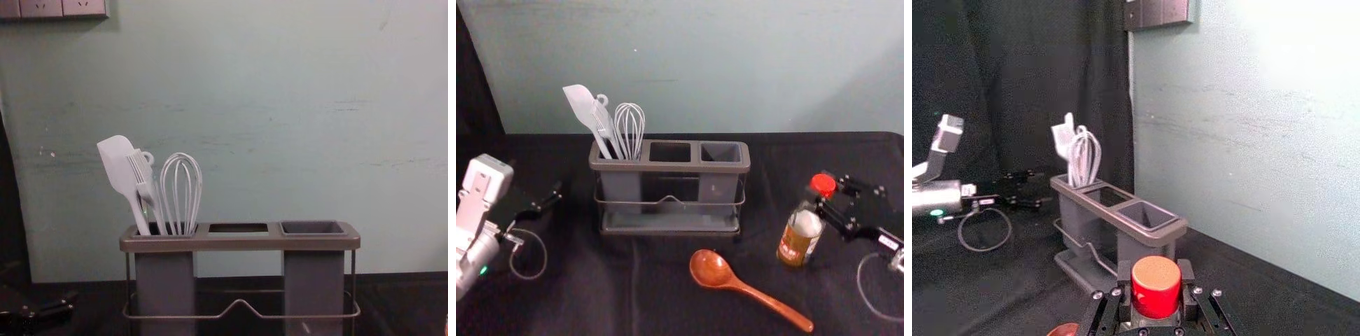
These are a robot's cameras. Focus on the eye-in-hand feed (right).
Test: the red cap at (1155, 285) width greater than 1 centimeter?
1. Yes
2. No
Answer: 1. Yes
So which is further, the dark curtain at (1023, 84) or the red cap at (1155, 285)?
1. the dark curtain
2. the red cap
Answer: 1. the dark curtain
